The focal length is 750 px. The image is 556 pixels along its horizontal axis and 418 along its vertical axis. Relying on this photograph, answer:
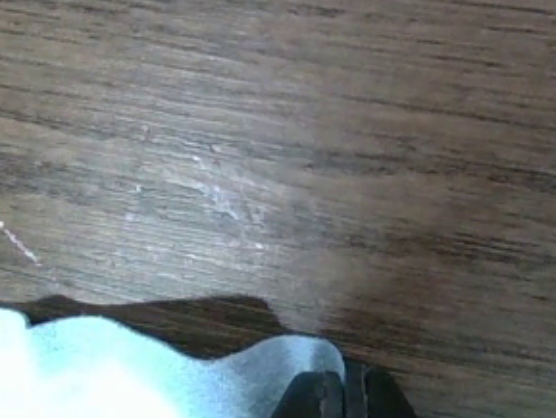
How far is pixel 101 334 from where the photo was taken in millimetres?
103

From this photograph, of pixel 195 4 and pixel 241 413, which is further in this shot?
pixel 241 413

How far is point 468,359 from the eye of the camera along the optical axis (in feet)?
0.301

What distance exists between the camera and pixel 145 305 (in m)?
0.100

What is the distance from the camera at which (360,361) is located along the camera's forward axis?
9.6cm

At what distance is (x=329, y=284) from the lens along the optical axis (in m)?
0.092

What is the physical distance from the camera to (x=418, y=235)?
0.087 m

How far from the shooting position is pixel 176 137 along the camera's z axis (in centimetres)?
8.9

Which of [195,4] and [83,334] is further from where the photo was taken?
[83,334]

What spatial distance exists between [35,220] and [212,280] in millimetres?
24

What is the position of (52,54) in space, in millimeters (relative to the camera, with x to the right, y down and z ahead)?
(-26, -18, 89)

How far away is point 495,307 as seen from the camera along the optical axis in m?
0.088

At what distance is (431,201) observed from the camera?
3.33 inches

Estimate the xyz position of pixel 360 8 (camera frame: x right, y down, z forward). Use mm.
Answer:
(9, -21, 77)

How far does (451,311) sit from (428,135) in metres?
0.022

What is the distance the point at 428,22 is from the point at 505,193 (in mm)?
21

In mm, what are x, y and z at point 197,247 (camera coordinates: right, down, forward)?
(-10, 5, 95)

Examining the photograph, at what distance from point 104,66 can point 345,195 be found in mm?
32

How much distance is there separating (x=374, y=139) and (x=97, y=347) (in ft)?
0.159
